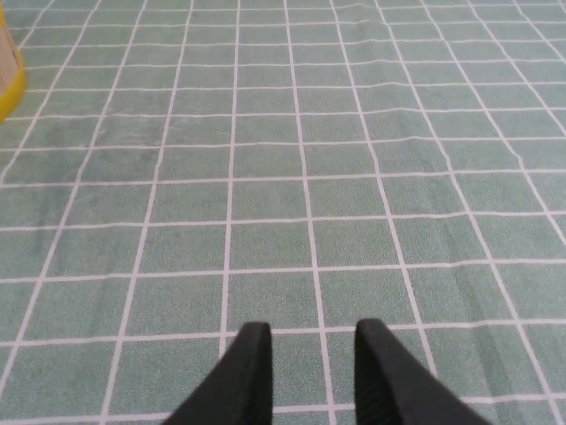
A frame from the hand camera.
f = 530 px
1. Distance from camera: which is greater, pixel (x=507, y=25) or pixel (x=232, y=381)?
pixel (x=507, y=25)
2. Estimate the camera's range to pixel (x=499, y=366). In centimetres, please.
about 24.4 cm
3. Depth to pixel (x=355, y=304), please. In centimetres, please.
about 27.1 cm
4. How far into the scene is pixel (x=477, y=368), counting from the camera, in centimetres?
about 24.4 cm
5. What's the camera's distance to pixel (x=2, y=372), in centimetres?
about 24.3 cm
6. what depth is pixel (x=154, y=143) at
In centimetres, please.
about 37.7 cm
